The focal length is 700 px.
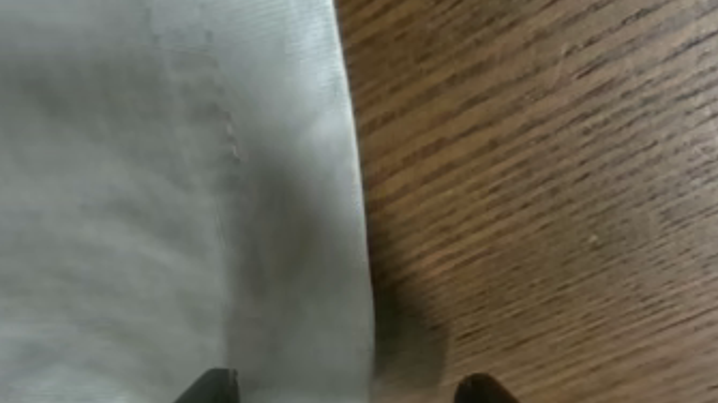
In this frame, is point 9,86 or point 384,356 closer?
point 9,86

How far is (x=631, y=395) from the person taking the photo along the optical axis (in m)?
0.107

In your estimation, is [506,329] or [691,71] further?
[506,329]

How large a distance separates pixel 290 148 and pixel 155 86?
1.8 cm

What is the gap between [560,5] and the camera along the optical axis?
0.076m

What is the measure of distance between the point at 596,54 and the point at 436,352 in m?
0.048

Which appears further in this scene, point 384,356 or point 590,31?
point 384,356

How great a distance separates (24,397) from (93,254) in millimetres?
33

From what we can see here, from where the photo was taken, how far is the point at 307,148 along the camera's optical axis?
86 millimetres

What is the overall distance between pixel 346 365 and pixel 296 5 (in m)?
0.054

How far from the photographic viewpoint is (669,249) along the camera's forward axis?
0.304 feet

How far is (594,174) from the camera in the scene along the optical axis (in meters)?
0.087

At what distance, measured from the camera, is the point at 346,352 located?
0.103 metres

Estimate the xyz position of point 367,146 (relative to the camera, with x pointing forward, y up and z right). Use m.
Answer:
(0.086, 0.007, 0.001)

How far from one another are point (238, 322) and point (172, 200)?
0.85 inches

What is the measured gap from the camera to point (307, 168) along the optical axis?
88 mm

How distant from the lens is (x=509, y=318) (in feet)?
0.326

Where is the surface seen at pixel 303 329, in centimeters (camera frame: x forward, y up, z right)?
(10.2, -1.8, -0.8)

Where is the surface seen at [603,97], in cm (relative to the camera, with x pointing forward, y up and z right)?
(8.2, 1.2, 2.9)

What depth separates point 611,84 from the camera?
0.081m

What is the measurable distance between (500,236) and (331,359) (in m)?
0.032
